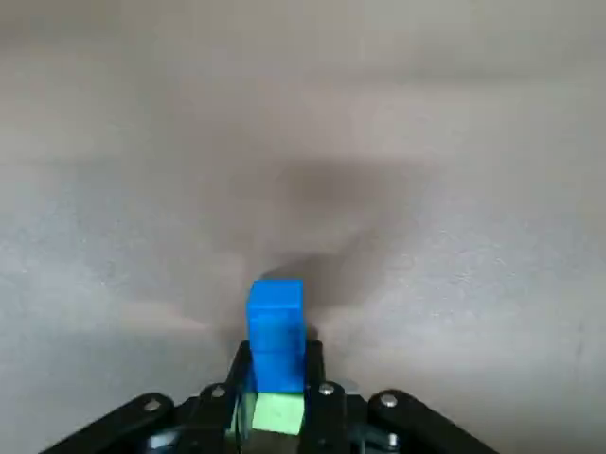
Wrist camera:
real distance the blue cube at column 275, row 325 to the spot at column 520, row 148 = 10.6 cm
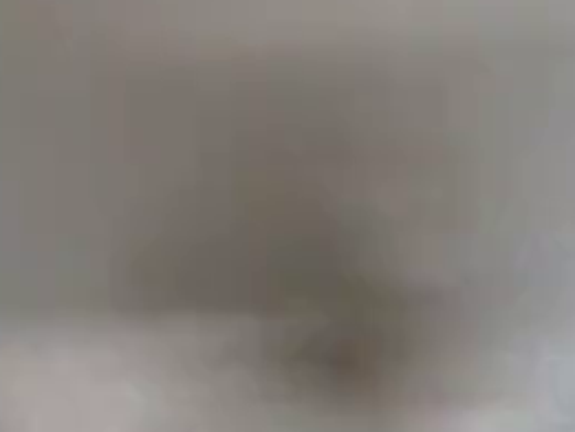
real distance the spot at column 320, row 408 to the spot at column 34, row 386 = 5.3 cm
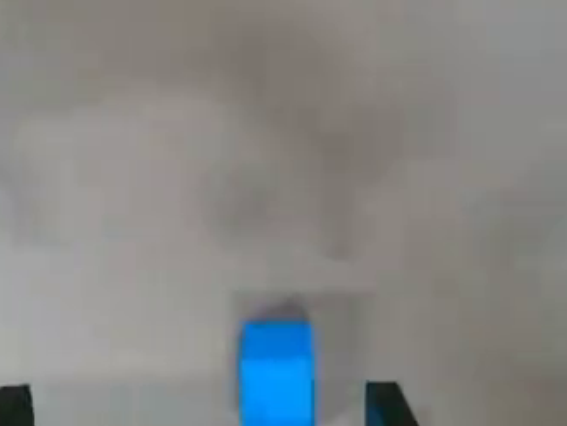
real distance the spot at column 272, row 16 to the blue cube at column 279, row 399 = 9.7 cm
